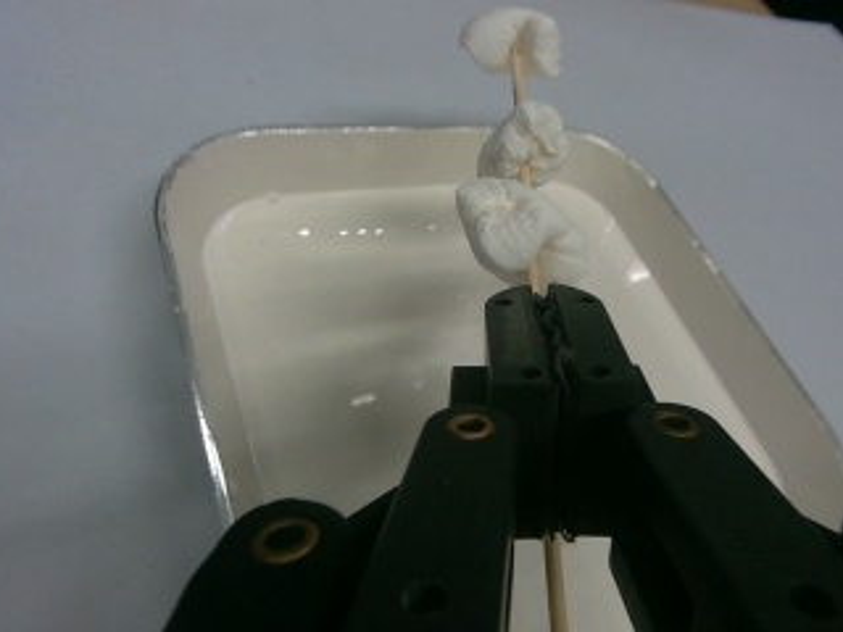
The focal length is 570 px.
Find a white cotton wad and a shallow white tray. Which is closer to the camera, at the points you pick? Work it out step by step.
White cotton wad: pixel (517, 227), depth ~ 10.6 cm
Shallow white tray: pixel (330, 283), depth ~ 14.8 cm
Comparison: 10.6 < 14.8
Answer: white cotton wad
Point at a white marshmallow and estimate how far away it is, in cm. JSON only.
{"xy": [528, 140], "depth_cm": 12.4}
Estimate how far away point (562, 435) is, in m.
0.081
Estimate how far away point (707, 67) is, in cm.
31.3
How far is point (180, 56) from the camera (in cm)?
17.6
